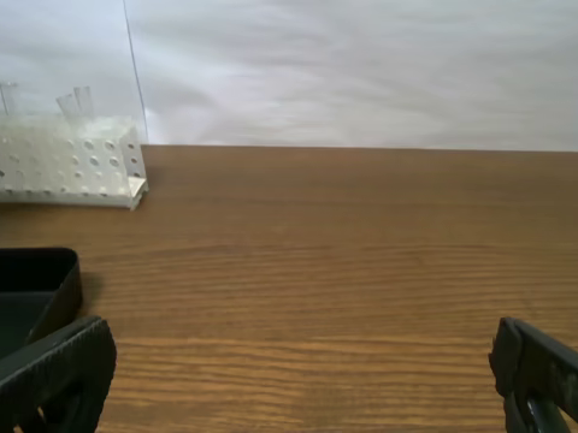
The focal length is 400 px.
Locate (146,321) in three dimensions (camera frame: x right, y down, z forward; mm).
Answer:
(-117, 87, 327)

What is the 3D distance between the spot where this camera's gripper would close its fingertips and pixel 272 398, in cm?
19.5

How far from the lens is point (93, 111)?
0.60 m

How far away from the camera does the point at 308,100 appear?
0.60m

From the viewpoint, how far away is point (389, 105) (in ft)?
1.97

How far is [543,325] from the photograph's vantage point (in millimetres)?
328

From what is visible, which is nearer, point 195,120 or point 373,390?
point 373,390

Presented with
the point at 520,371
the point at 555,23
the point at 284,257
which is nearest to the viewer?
the point at 520,371

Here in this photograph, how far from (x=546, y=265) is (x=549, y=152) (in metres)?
0.34

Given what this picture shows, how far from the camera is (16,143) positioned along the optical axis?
17.10 inches

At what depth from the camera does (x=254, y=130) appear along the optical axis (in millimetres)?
621

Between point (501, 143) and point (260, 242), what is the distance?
1.510 ft

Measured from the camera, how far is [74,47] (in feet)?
1.82

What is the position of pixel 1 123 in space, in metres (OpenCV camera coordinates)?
(-0.317, -0.103, 0.444)

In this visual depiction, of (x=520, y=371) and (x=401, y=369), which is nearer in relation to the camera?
(x=520, y=371)

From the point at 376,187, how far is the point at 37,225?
408 mm

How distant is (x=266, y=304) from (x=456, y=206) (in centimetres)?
29.0

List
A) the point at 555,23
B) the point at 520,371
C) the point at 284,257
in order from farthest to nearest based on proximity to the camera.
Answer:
the point at 555,23
the point at 284,257
the point at 520,371

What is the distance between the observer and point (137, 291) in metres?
0.36

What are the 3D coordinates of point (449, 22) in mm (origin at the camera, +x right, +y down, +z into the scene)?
(222, -268, 535)

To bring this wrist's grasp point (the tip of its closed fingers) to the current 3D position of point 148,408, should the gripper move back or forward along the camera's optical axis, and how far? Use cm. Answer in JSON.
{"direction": "forward", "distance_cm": 16.5}

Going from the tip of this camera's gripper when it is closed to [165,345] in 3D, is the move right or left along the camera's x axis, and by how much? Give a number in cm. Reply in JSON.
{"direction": "left", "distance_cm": 9.9}

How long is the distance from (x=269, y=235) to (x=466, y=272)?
0.679 feet

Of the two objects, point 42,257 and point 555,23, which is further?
point 555,23

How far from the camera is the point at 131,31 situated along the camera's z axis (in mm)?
544

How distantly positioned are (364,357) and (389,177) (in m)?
0.31

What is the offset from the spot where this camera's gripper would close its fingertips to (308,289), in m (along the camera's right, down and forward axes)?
(0.015, 0.036, 0.264)
